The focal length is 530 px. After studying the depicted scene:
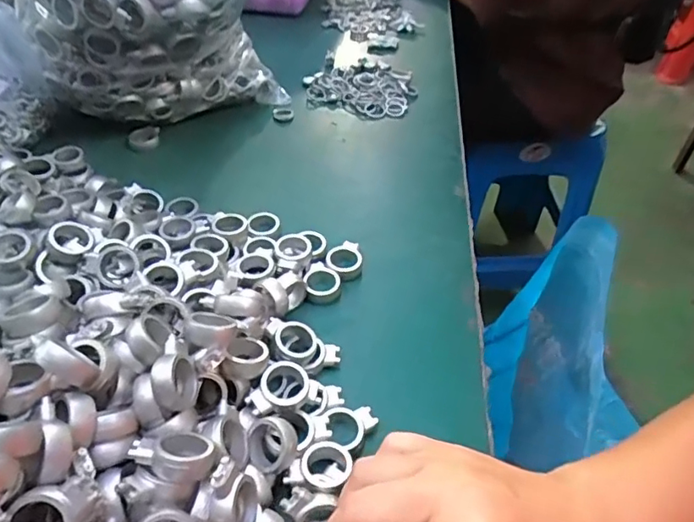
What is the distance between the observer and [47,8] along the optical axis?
0.39 metres

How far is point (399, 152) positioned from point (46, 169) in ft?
1.00

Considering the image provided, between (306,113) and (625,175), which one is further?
(625,175)

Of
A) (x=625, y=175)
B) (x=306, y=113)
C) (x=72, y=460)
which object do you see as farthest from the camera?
(x=625, y=175)

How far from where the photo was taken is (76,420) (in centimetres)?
22.4

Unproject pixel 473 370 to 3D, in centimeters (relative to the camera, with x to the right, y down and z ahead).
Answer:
(7.9, 6.9, 33.5)

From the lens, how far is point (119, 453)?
234 millimetres

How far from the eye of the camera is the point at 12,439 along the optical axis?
193 mm

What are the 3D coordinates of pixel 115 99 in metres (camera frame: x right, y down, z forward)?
(-0.197, -0.137, 0.454)

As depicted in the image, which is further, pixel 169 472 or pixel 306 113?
pixel 306 113

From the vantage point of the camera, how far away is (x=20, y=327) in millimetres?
253

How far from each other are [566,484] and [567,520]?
0.097ft

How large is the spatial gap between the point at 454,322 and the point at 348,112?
0.923ft

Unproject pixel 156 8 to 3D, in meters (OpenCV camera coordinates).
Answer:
(-0.141, -0.186, 0.394)

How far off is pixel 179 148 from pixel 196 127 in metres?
0.03

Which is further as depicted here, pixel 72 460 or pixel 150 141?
pixel 150 141

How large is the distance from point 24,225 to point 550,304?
0.54 meters

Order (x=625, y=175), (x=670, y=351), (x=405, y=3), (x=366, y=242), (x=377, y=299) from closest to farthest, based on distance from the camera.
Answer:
(x=377, y=299) < (x=366, y=242) < (x=405, y=3) < (x=670, y=351) < (x=625, y=175)

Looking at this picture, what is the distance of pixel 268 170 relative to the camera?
49.7cm

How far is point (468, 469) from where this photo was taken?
0.23 m

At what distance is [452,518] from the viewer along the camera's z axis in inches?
7.95

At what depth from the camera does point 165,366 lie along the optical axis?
245mm

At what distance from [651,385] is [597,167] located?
547 mm
